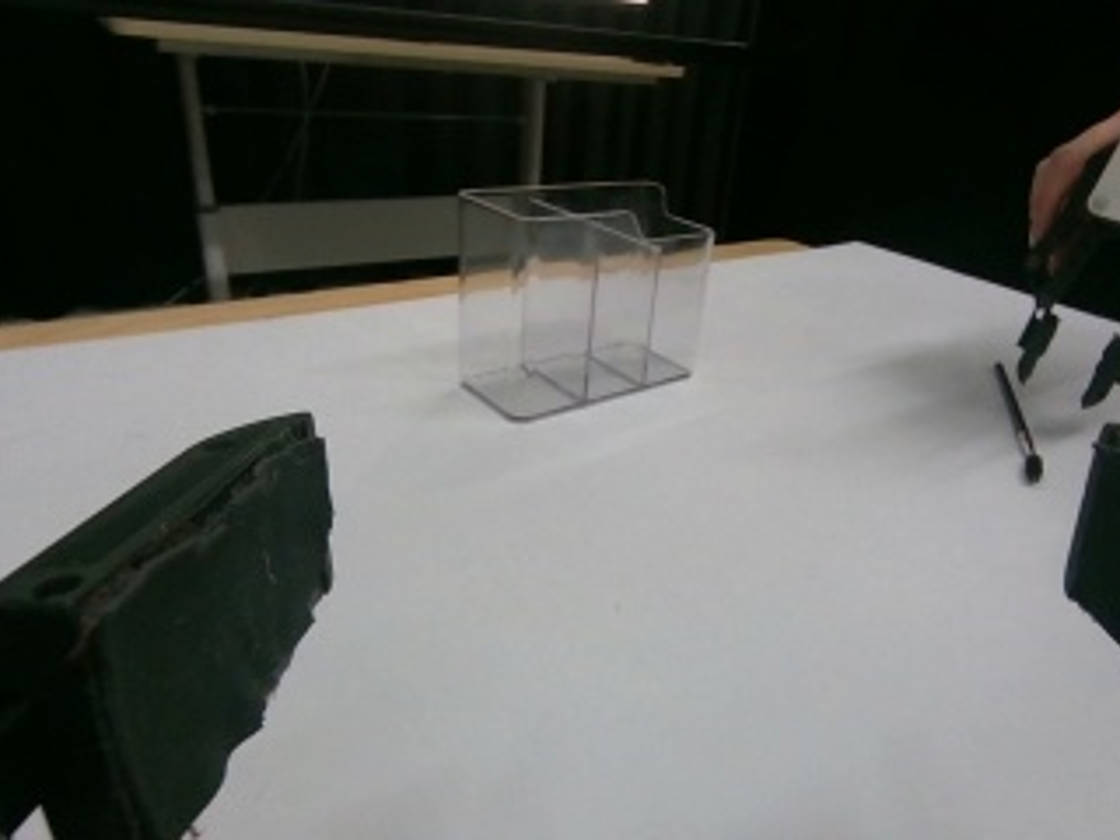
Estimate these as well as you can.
the organizer - width (centimeters): 13.2
nearer item, the organizer vs the pen: organizer
